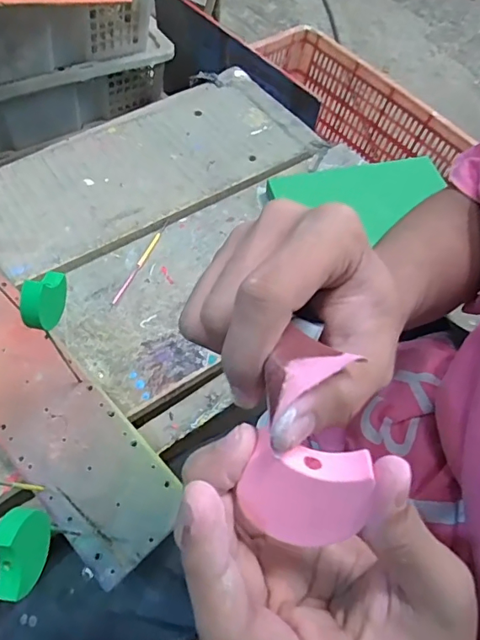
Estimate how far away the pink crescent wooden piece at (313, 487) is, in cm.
15.2
